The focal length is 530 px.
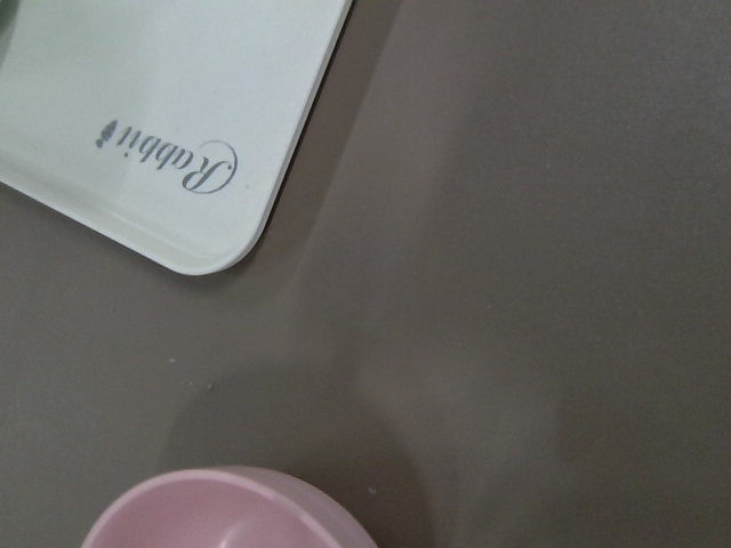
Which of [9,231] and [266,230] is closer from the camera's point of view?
[266,230]

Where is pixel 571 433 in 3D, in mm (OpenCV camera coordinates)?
(74, 59, 192)

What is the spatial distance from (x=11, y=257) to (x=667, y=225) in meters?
0.32

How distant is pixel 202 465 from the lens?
0.804 ft

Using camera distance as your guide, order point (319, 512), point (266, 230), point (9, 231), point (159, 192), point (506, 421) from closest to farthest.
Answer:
point (319, 512), point (506, 421), point (266, 230), point (159, 192), point (9, 231)

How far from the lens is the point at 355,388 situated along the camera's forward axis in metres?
0.22

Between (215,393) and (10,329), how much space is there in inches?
5.42

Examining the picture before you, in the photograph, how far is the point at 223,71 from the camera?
251 mm

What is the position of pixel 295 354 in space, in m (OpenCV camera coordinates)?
(-0.031, 0.036, 0.231)

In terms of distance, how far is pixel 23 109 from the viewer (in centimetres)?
29.6

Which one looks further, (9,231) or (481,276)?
(9,231)

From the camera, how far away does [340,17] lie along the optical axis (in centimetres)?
22.7

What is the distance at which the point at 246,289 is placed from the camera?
241 mm

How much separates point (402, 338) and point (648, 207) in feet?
0.34

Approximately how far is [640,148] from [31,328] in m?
0.31

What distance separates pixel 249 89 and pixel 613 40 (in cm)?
15.4

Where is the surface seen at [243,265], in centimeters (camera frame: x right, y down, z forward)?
(-5.6, -0.3, 24.2)

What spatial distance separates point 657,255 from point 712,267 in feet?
0.06

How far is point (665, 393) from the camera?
18.3 centimetres

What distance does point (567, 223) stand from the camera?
0.20 metres

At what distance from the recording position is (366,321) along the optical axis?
221 millimetres

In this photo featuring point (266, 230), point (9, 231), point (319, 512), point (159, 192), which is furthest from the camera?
point (9, 231)

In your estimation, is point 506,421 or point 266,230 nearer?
point 506,421
